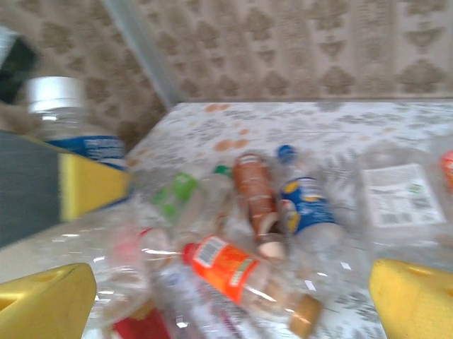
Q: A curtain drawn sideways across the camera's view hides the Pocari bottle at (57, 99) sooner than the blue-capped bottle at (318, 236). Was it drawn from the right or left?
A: Left.
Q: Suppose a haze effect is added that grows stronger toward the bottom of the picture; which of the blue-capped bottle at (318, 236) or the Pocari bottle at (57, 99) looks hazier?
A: The blue-capped bottle.
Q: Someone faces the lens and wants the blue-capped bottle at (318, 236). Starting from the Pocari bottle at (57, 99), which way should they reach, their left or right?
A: Left.
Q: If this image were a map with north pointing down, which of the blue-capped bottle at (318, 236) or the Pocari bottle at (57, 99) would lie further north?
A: The blue-capped bottle.
